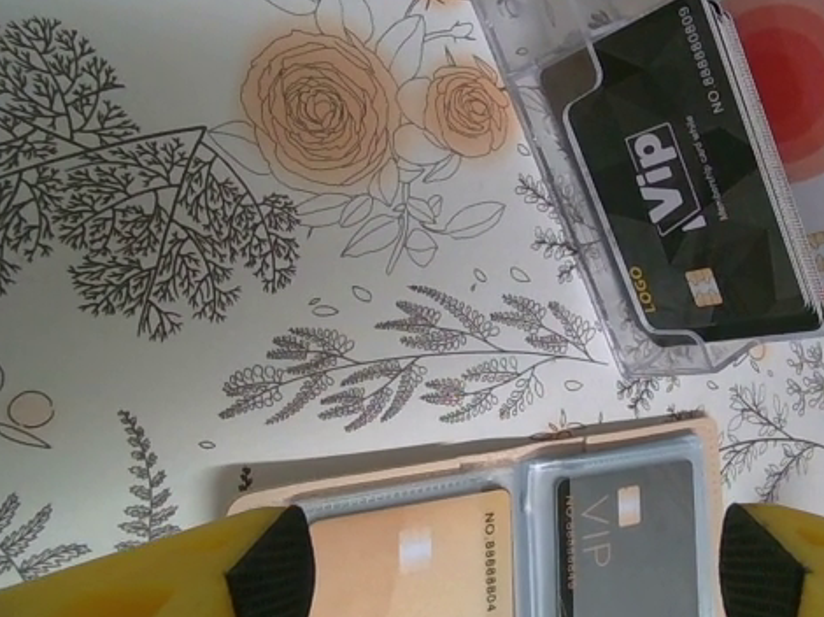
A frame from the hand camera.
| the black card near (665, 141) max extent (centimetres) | 9.0 |
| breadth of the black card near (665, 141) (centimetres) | 4.7 |
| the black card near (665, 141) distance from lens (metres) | 0.182 |
